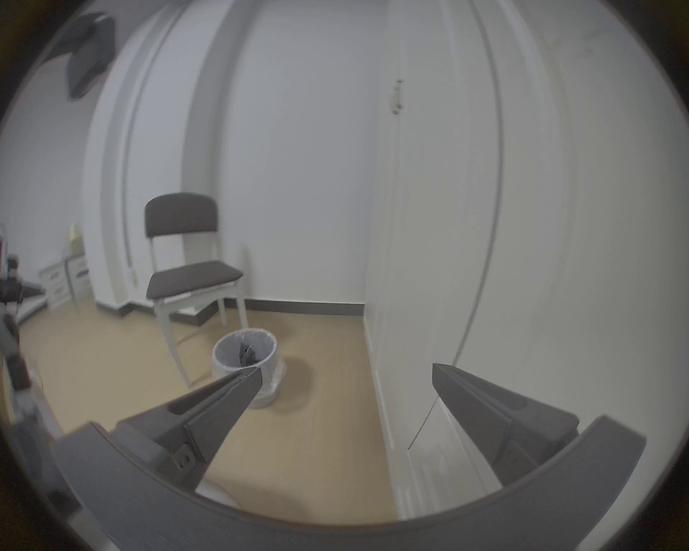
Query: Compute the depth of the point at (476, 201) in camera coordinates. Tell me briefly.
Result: 0.168 m, roughly.
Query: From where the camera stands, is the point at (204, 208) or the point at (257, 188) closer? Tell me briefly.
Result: the point at (204, 208)
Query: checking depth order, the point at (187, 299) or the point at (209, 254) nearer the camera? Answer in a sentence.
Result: The point at (187, 299) is nearer the lens.
